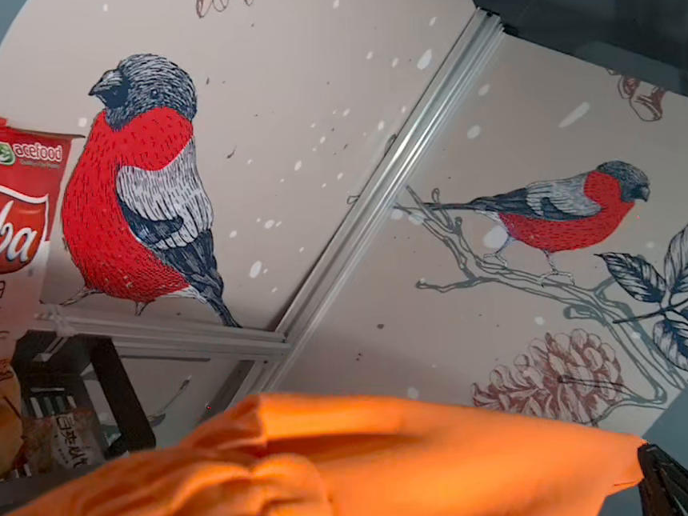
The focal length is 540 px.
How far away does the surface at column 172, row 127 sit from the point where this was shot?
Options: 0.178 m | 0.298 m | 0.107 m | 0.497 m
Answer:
0.497 m
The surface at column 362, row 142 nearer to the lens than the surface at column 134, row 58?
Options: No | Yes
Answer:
No
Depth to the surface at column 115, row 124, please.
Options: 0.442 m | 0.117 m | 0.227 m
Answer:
0.442 m
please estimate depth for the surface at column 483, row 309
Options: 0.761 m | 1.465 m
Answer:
0.761 m
